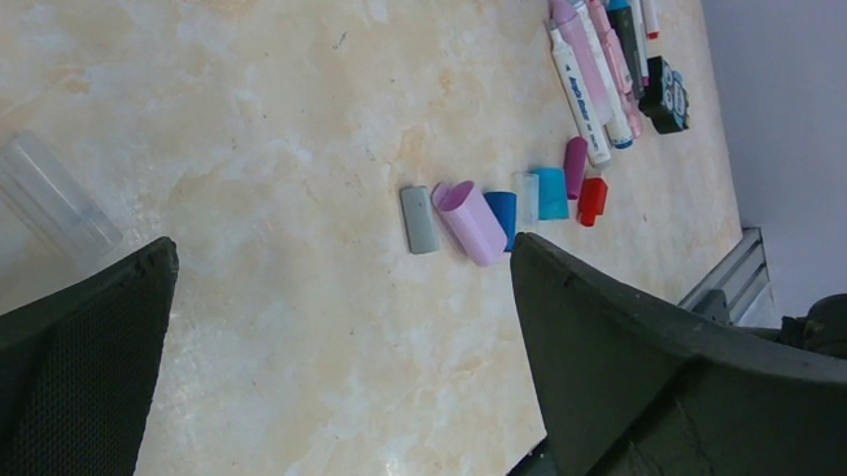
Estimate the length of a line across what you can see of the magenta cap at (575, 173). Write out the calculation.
Physical size ≈ 4.2 cm
Endpoints: (575, 138), (575, 199)
Size in the image = 199 − 138 = 61 px
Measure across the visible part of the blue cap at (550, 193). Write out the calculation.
Physical size ≈ 3.1 cm
Endpoints: (548, 168), (554, 220)
Size in the image = √((554 − 548)² + (220 − 168)²) = 52 px
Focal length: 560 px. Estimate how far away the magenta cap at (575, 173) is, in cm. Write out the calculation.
Depth = focal length × physical size ÷ size in the image = 560 × 4.2 ÷ 61 = 38.6 cm
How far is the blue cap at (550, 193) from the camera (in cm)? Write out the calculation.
Depth = focal length × physical size ÷ size in the image = 560 × 3.1 ÷ 52 = 33.4 cm
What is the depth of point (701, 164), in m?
0.572
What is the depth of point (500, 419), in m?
0.292
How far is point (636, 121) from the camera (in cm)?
43.5
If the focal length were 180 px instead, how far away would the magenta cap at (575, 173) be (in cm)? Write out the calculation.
Depth = focal length × physical size ÷ size in the image = 180 × 4.2 ÷ 61 = 12.4 cm
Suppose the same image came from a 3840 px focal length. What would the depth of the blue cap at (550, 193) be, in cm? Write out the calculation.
Depth = focal length × physical size ÷ size in the image = 3840 × 3.1 ÷ 52 = 228.9 cm
